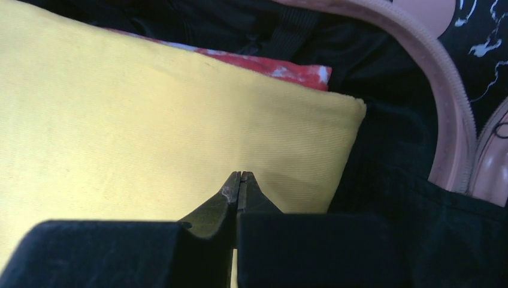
Input: Checking alignment with the yellow cloth at (135, 118): does the arm go left or right?
Output: Left.
Input: How far is it, along the gripper's heading, from the fingertips to the yellow cloth at (135, 118)? [inches]
Output: Approx. 1.9 inches.
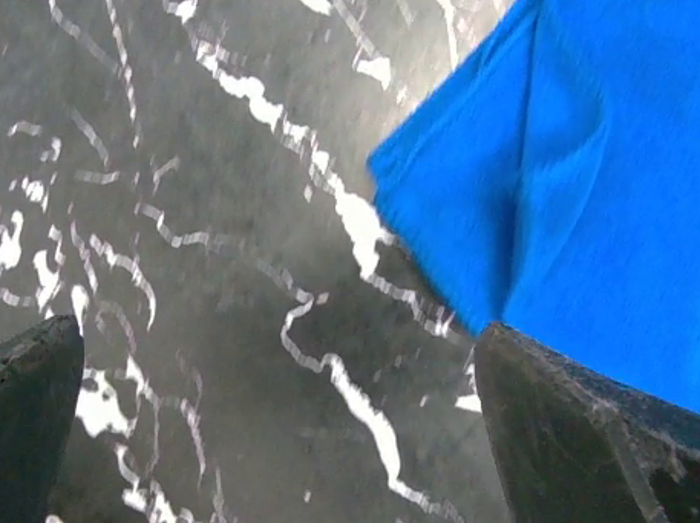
Input: Checking alignment with the blue towel at (662, 179): does the arm go left or right?
Output: Right.
Input: How far is it, along the gripper's heading, from the fingertips to the blue towel at (662, 179)? [inches]
Output: Approx. 2.3 inches.
